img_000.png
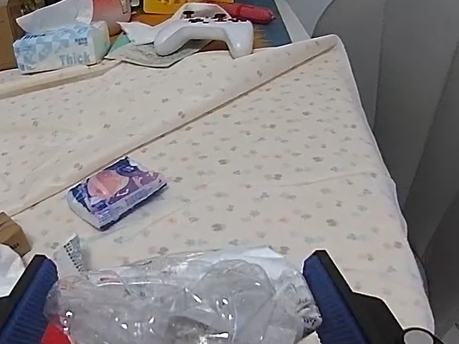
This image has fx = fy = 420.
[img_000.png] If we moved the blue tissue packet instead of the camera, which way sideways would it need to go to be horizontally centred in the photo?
Right
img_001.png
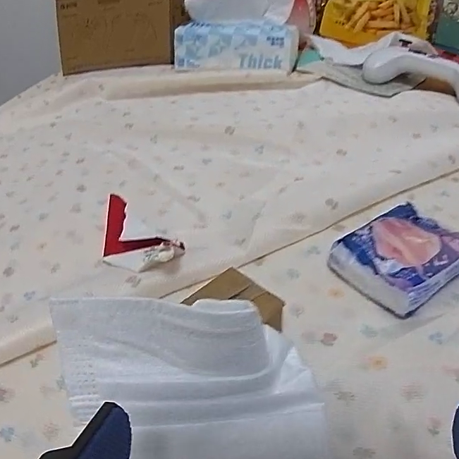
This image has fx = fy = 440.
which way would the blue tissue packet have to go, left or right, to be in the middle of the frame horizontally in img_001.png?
Left
